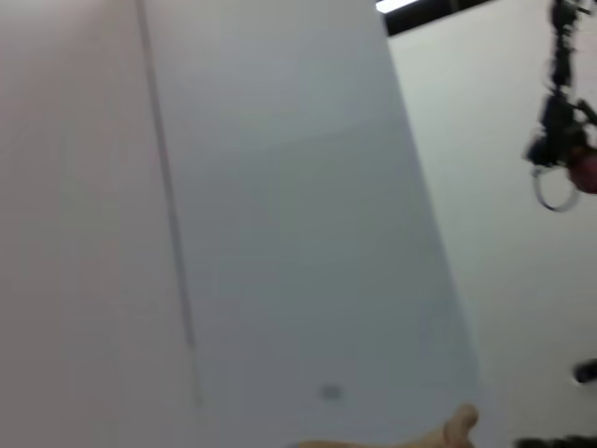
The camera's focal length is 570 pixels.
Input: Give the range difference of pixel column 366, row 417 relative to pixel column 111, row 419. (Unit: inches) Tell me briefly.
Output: 7.3 in.
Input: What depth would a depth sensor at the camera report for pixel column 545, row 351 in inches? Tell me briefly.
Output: Close to 62.3 in.
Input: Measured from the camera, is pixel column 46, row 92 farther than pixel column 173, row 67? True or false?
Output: false
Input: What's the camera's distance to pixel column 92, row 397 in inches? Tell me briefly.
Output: About 25.6 in from the camera.
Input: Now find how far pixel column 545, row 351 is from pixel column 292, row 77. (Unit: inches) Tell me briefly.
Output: The distance is about 43.7 in.
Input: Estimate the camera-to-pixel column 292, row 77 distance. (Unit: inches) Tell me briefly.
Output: 37.8 in from the camera.
